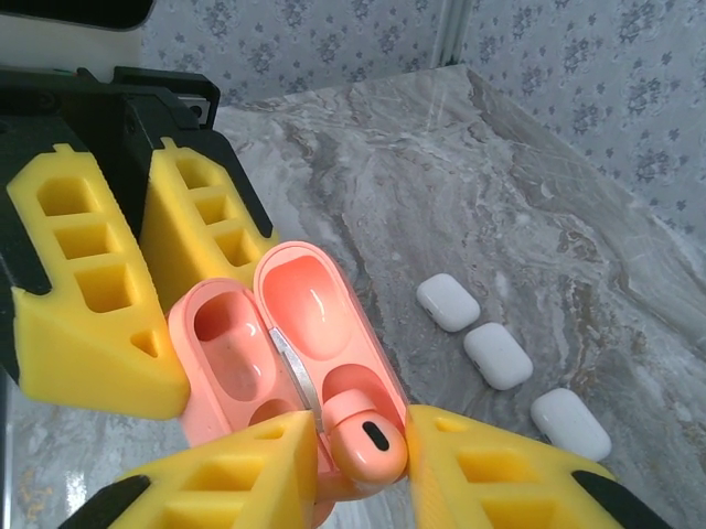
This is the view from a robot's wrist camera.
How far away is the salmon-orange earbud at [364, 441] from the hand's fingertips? 0.007 m.
